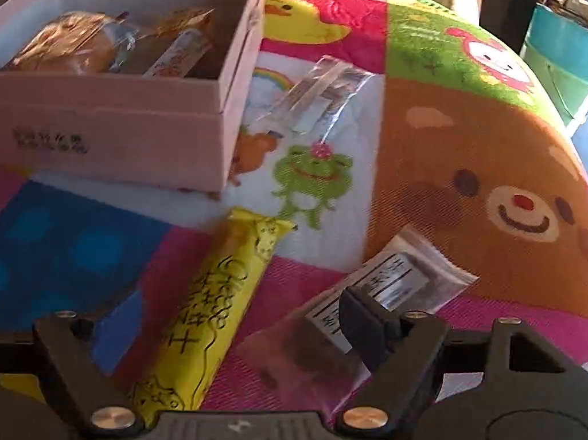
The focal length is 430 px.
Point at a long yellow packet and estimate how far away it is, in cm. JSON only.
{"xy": [197, 341], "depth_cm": 15.1}
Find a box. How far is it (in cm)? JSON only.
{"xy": [104, 126], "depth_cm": 21.0}
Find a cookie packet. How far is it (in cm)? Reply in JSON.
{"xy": [311, 108], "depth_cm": 29.4}
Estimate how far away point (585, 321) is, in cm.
16.5
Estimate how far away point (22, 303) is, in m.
0.18
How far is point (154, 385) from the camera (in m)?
0.14
